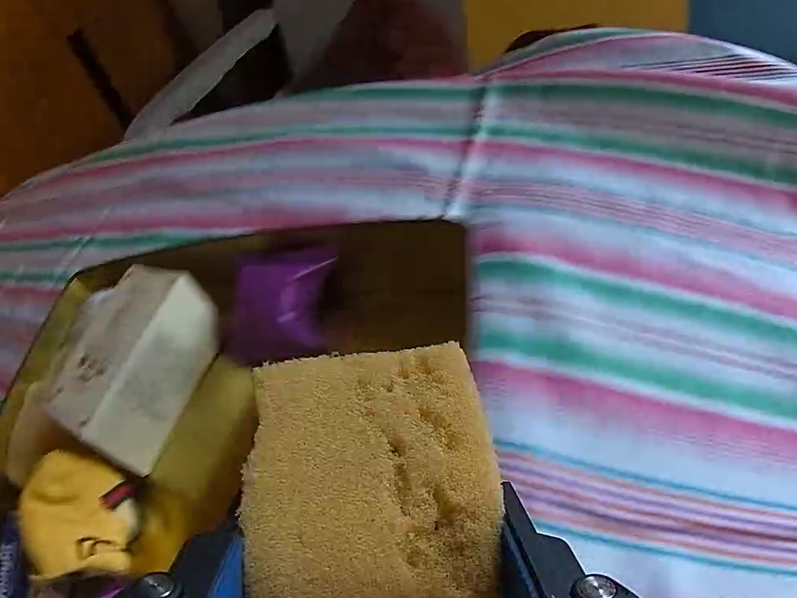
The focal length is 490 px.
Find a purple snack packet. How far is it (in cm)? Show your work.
Position in the image: (274, 324)
Edges: (234, 300), (318, 309)
Size in pixels = √((318 - 234)² + (309 - 300)²) = 84 px
Real size ≈ 4.3 cm
Distance from the camera = focal length · real size / size in pixels = 490 · 4.3 / 84 = 25.1 cm
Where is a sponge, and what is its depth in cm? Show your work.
Position in the image: (371, 496)
Edges: (241, 502), (499, 480)
Size in pixels = √((499 - 241)² + (502 - 480)²) = 259 px
Real size ≈ 5.9 cm
Distance from the camera = focal length · real size / size in pixels = 490 · 5.9 / 259 = 11.2 cm
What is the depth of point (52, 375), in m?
0.26
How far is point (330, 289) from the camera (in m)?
0.26
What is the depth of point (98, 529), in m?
0.19
